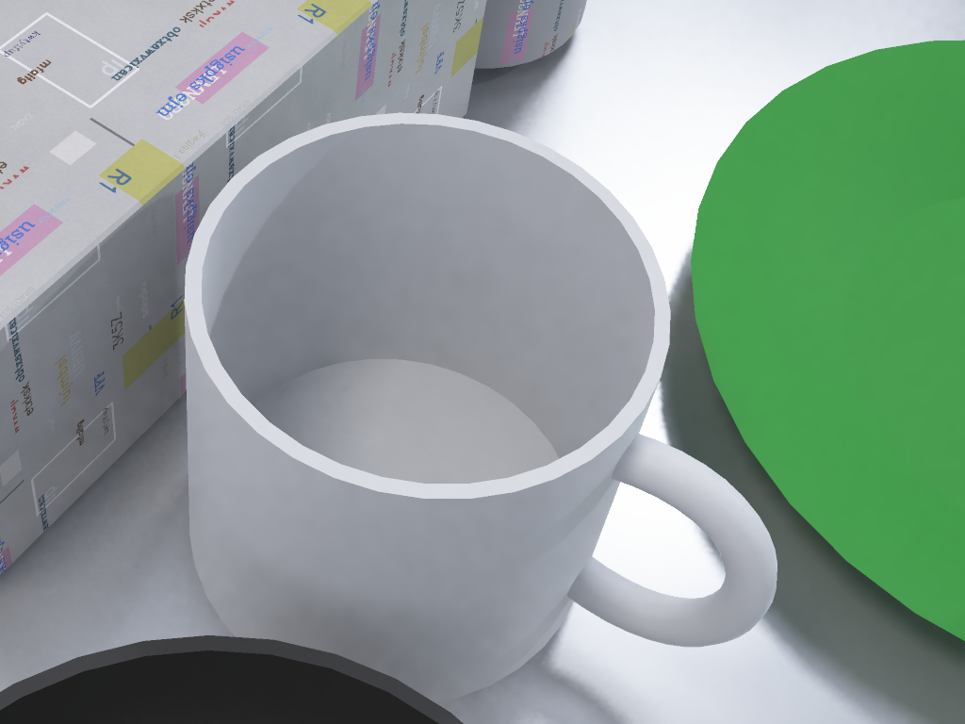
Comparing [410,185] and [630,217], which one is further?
[410,185]

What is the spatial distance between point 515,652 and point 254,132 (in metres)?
0.122

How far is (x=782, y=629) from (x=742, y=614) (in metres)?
0.058

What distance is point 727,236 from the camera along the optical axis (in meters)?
0.411

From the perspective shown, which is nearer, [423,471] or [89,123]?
[89,123]

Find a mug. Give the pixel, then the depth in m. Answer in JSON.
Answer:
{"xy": [434, 371], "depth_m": 0.392}

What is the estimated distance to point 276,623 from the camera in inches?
12.95

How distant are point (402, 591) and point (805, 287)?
16.2 cm

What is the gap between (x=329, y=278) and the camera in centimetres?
36.1

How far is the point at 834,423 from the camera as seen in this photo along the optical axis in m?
0.392

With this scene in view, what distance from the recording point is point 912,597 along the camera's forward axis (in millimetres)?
354

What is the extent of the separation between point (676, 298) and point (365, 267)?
96mm

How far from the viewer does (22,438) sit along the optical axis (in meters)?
0.324

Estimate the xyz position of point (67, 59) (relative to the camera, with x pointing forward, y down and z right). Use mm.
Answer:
(335, -62, -85)

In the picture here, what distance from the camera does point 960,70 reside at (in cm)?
46.0

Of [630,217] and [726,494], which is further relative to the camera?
[630,217]

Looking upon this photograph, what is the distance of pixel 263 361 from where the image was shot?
36.9 centimetres

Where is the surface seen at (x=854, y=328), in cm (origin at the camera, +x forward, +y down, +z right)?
(41.7, -0.9, 9.5)
